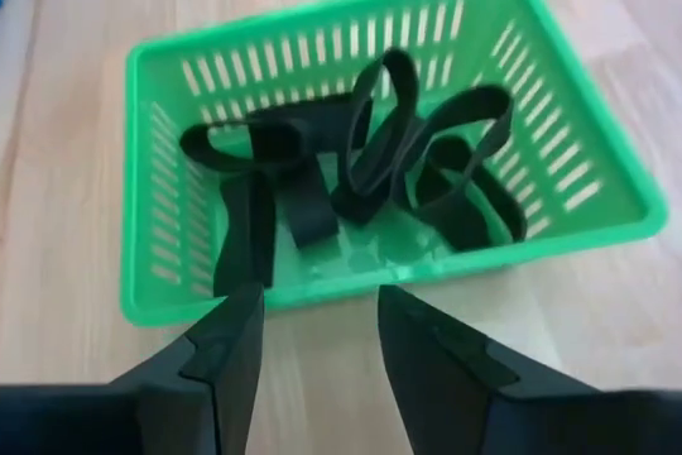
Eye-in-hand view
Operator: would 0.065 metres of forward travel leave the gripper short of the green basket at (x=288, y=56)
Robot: Yes
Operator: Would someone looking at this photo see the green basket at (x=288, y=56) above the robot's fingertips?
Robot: Yes
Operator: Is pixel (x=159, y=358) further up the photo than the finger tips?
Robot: No
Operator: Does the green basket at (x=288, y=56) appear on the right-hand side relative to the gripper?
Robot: No
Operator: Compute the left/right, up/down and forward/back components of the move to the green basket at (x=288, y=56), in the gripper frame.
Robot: Left 0.010 metres, then up 0.064 metres, then forward 0.088 metres
